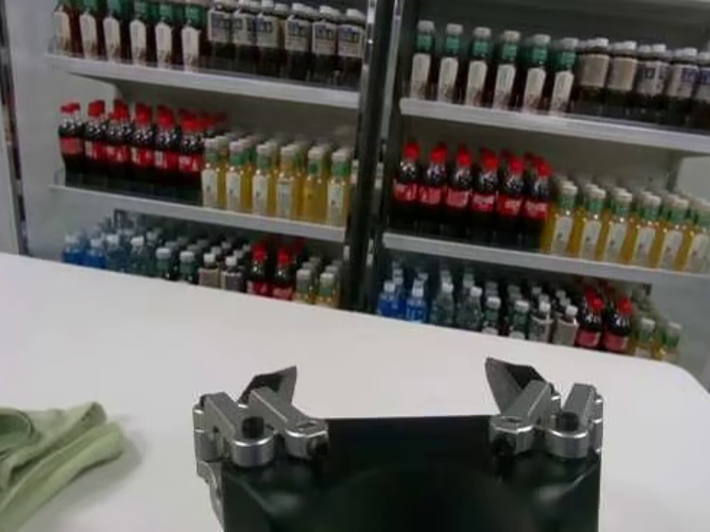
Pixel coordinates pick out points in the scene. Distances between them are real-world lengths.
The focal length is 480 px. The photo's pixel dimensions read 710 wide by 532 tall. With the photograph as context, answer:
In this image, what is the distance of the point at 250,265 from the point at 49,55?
78.8cm

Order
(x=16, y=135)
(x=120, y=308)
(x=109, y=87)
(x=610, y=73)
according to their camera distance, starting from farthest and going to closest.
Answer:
(x=109, y=87), (x=16, y=135), (x=610, y=73), (x=120, y=308)

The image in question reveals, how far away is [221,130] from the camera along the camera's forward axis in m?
1.552

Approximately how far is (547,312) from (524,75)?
637 millimetres

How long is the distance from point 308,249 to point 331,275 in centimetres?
20.8

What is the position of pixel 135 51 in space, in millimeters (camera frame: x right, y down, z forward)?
(-601, -588, 1351)

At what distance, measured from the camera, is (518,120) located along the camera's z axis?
1.199 meters

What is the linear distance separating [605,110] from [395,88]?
0.548m

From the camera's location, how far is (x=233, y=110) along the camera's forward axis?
5.206 feet

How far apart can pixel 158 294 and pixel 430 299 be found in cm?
90.9

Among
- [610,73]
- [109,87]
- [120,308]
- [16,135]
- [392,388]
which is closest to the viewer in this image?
[392,388]

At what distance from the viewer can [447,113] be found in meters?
1.223

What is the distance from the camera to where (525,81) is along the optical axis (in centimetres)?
121.5

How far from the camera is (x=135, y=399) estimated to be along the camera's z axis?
1.390 ft

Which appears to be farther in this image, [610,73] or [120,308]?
[610,73]

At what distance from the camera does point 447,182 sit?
131.1 centimetres

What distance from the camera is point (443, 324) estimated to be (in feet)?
4.494

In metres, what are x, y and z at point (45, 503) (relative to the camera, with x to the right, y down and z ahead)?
(-0.199, 0.153, 0.317)

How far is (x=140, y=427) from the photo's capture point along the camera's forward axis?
0.391 meters

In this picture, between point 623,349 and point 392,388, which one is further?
point 623,349

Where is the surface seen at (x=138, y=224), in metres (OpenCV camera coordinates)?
(-0.747, -0.141, 1.698)

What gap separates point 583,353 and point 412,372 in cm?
23.8

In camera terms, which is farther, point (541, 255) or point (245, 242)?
point (245, 242)
